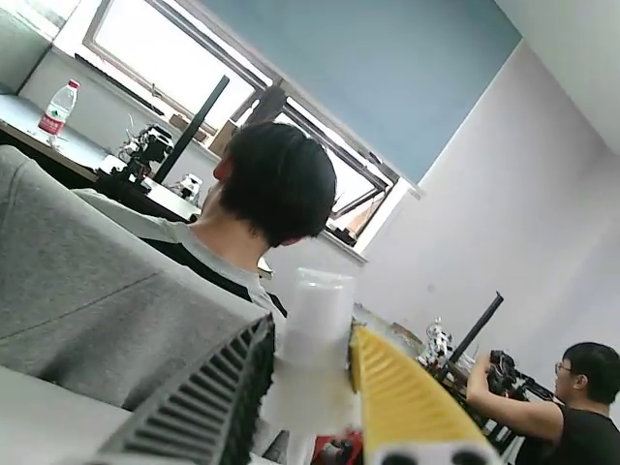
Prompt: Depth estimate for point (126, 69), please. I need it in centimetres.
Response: 194 cm

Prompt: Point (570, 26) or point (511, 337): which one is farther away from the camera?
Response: point (511, 337)

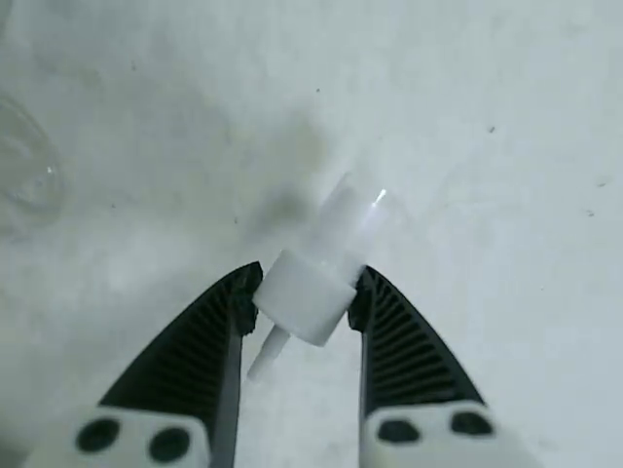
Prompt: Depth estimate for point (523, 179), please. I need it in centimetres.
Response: 15 cm

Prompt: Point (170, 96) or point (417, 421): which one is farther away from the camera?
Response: point (170, 96)

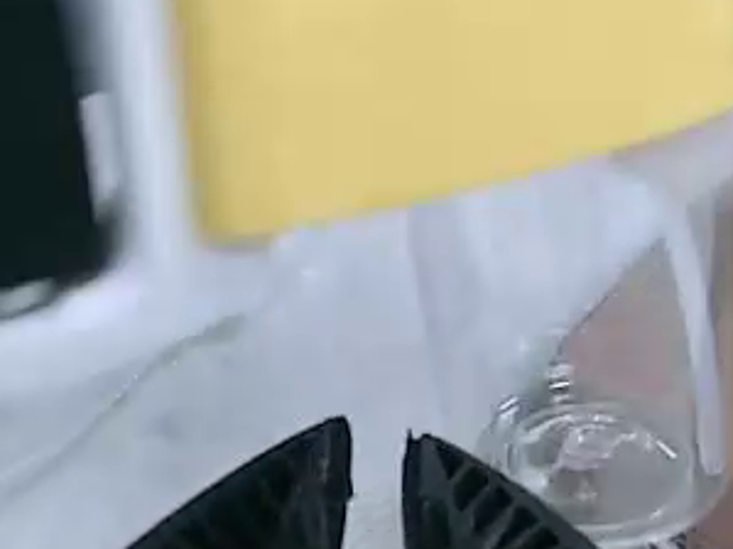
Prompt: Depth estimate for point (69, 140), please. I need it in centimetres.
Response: 9 cm

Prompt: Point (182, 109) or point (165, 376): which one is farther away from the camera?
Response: point (165, 376)

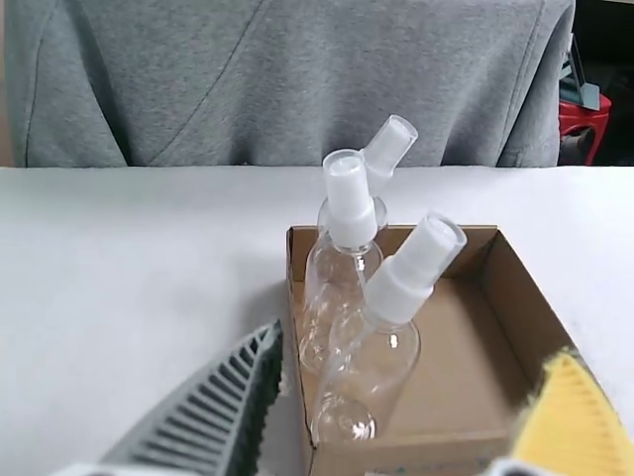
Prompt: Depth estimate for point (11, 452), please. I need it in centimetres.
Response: 22 cm

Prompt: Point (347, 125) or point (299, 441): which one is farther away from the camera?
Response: point (347, 125)

